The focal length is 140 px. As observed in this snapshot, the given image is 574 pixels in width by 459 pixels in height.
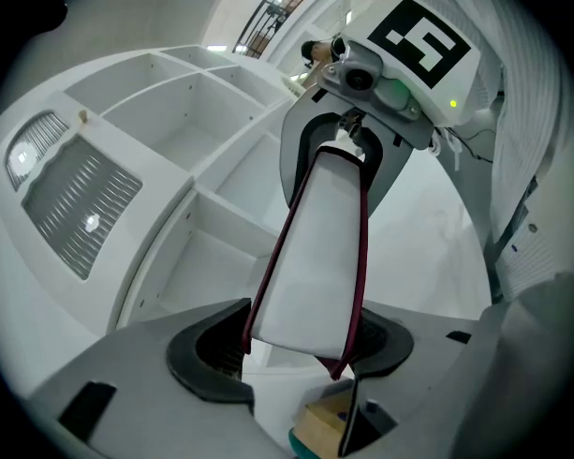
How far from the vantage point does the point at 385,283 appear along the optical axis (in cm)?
34.5

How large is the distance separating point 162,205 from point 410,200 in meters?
0.669

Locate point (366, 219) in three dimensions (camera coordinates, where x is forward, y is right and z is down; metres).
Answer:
(0.090, 0.055, -0.007)

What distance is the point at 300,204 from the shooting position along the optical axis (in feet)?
0.303

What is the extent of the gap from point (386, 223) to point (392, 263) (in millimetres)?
146

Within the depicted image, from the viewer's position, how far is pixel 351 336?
0.217 ft

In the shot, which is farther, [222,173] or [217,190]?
[217,190]

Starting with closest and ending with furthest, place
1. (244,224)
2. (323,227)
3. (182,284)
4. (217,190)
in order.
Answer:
(323,227) < (244,224) < (182,284) < (217,190)

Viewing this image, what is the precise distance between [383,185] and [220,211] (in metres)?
0.273

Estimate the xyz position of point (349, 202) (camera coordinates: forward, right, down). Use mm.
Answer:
(96, 45, -19)

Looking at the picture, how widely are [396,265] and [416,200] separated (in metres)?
0.246

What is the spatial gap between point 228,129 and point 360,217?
2.136 feet

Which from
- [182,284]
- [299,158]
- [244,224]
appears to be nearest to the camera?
[299,158]

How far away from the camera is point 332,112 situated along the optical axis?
8.9 cm

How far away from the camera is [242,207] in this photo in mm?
540

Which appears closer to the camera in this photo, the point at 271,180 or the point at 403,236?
the point at 403,236

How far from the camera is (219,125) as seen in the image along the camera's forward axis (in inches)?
19.20

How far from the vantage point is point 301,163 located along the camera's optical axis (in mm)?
115

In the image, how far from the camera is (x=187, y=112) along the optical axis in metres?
0.420

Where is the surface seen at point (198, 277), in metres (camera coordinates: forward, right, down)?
(0.374, -0.264, 0.144)

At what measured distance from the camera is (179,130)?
44.2 centimetres

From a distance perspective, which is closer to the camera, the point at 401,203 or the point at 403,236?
the point at 403,236

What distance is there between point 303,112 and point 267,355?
352mm
